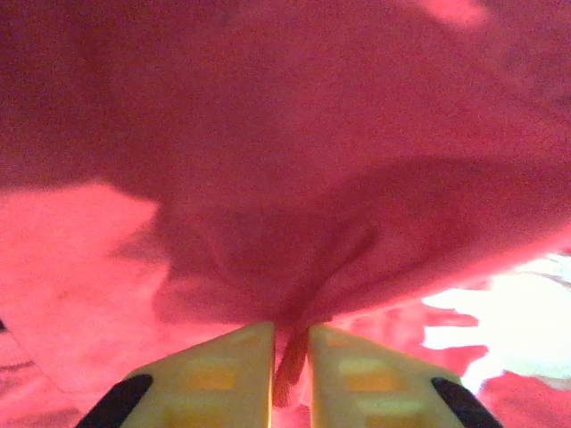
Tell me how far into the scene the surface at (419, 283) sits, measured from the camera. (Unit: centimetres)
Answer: 10.5 centimetres
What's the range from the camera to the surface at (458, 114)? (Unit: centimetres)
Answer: 9.7 centimetres
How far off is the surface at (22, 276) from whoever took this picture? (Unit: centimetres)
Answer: 9.4 centimetres
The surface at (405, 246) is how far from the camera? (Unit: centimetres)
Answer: 10.5 centimetres
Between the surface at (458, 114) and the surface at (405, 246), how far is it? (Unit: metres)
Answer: 0.041 metres
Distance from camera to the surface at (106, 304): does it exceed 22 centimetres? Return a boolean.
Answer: false
